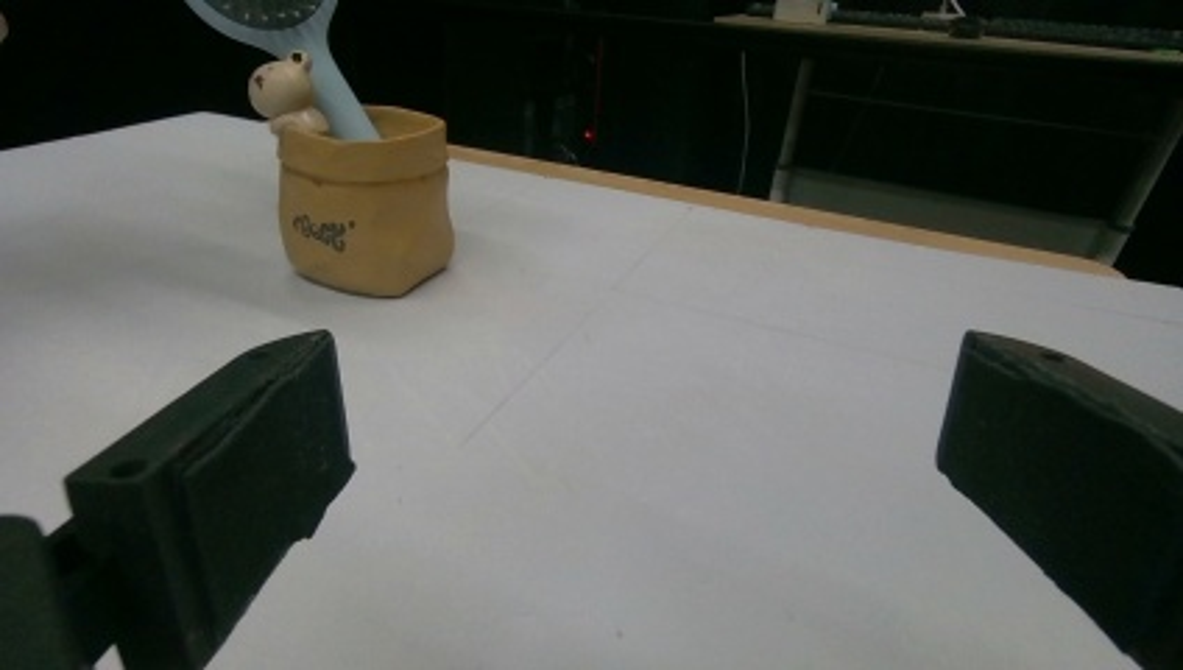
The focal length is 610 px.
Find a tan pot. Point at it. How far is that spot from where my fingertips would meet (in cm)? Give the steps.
Where the fingertips would meet: pixel (638, 369), depth: about 11.2 cm
Tan pot: pixel (366, 235), depth: about 27.8 cm
Forward = object depth - fingertip depth = 27.8 - 11.2 = 16.6 cm
Right of the fingertips: about -11.1 cm
Down from the fingertips: about -5.2 cm
Straight-line distance = sqrt(forward^2 + right^2 + down^2) = sqrt(16.6^2 + (-11.1)^2 + (-5.2)^2) = 20.6 cm
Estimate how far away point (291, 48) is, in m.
0.28
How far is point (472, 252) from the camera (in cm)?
34.9
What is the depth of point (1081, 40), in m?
1.09
